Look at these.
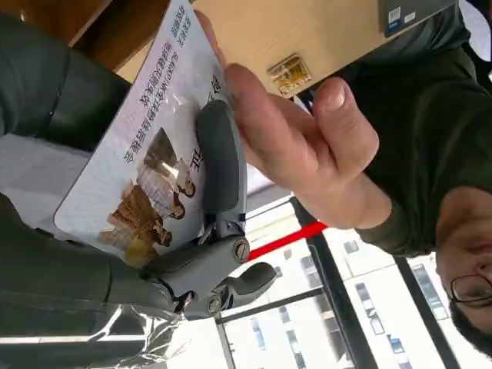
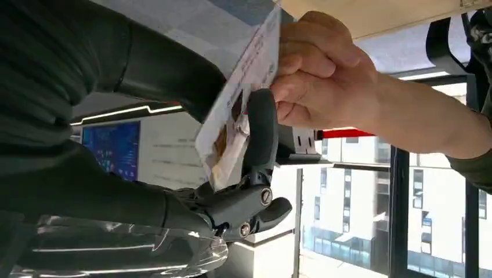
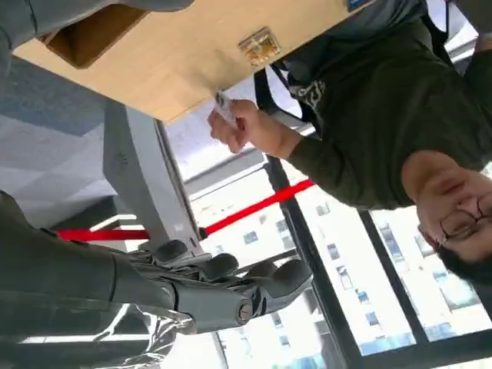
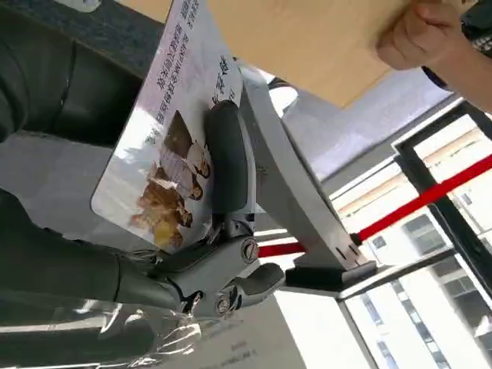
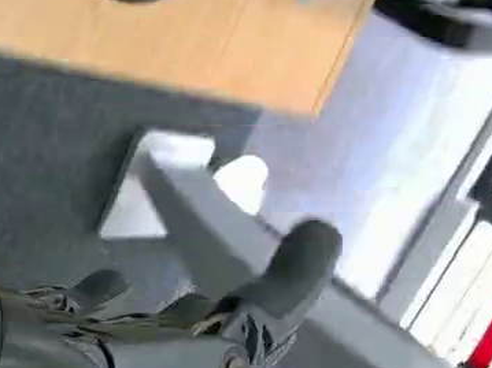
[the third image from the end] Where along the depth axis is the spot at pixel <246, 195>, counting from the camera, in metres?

3.7m.

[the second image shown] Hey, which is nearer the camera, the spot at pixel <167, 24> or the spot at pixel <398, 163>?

The spot at pixel <167, 24>.

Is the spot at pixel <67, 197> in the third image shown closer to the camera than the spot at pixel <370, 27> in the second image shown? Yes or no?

No.

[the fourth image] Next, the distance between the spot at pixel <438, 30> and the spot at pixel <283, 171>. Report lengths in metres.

0.9m.

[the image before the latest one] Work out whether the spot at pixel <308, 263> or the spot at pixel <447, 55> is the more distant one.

The spot at pixel <308, 263>.

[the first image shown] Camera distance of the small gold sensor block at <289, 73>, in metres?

0.5m.

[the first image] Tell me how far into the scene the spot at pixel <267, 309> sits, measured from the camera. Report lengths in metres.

3.4m.

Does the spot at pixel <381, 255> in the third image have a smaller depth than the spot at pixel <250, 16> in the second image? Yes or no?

No.

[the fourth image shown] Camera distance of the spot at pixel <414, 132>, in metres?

3.1m.

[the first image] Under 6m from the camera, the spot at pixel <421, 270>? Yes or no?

Yes.

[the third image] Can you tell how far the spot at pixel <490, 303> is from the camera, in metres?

2.7m.

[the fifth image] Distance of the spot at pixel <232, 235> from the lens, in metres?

1.4m.

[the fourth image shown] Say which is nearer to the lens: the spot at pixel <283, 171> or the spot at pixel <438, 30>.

The spot at pixel <438, 30>.

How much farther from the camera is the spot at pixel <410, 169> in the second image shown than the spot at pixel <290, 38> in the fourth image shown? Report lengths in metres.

2.4m.

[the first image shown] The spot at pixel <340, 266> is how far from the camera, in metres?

3.2m.

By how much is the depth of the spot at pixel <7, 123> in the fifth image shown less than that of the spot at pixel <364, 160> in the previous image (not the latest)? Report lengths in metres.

2.2m.

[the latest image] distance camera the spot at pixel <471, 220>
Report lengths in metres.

3.3m.

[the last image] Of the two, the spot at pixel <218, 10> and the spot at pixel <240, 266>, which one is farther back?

The spot at pixel <240, 266>.

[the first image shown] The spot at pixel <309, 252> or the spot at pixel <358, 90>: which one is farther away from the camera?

The spot at pixel <309, 252>.

